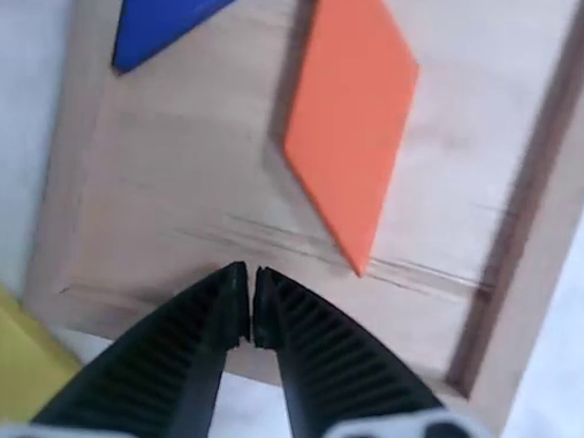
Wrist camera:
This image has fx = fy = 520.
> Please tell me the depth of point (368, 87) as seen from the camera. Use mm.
Around 122 millimetres.
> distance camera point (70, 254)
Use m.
Around 0.133 metres.
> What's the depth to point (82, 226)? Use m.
Around 0.131 metres.
